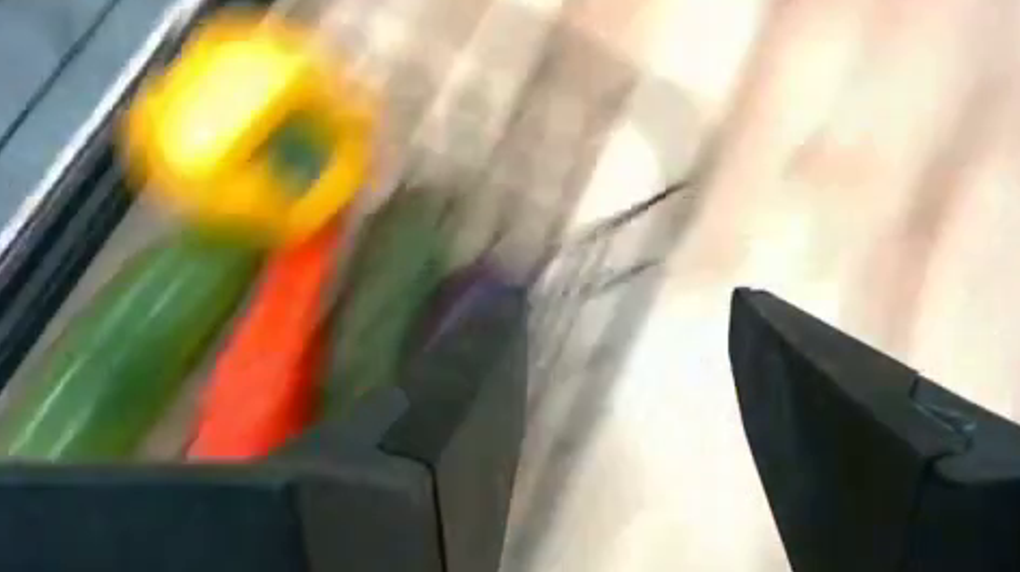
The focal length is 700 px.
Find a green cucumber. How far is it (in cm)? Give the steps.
Position in the image: (83, 413)
Edge pixels: (79, 313), (175, 391)
Size in the image = √((175 − 79)² + (391 − 313)²) = 124 px
Actual size ≈ 4.5 cm
Distance from the camera = focal length × actual size / size in the image = 700 × 4.5 / 124 = 25.4 cm
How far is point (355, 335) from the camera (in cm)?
27.7
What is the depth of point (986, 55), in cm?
37.1
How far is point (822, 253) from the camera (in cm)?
33.6
